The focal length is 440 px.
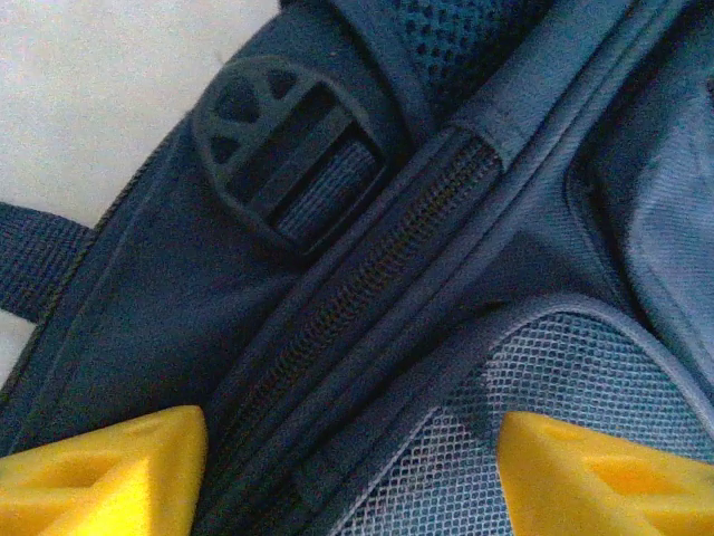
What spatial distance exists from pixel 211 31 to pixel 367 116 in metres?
0.044

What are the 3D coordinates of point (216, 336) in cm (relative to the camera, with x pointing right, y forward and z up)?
(-2.8, 9.2, -1.4)

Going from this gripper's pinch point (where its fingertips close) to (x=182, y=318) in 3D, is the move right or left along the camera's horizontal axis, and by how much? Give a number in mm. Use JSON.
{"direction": "left", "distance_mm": 35}

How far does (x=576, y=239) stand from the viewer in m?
0.103

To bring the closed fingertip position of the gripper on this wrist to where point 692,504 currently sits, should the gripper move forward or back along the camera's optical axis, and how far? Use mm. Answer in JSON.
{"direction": "back", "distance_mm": 35}

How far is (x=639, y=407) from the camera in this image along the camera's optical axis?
4.23 inches

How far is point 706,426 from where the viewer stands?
11.5 centimetres

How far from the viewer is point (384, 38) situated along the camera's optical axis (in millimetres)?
93

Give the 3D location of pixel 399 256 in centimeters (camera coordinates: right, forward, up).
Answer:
(1.0, 8.8, 0.3)

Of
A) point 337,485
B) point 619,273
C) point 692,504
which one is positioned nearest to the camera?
point 692,504

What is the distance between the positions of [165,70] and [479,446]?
110 millimetres

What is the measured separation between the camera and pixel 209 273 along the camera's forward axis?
9.3cm

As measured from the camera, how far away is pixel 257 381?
3.53 inches

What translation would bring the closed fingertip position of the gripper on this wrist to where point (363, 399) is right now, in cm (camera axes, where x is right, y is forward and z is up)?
(0.2, -0.4, 0.8)

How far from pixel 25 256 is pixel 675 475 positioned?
0.424 ft

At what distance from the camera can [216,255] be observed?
0.305 ft

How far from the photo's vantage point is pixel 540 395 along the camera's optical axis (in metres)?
0.094

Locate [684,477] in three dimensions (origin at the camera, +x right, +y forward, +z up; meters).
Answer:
(0.050, 0.065, -0.031)

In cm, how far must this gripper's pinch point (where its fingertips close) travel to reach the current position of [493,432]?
3.0

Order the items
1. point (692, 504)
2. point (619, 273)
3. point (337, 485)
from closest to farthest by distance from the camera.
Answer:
point (692, 504) < point (337, 485) < point (619, 273)

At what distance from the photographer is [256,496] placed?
89mm

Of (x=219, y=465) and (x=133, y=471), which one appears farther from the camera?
(x=219, y=465)

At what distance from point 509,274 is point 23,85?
4.44 inches

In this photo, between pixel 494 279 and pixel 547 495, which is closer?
pixel 547 495

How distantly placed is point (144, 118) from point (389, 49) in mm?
58

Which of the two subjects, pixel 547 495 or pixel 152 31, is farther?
pixel 152 31

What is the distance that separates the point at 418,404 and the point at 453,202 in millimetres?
41
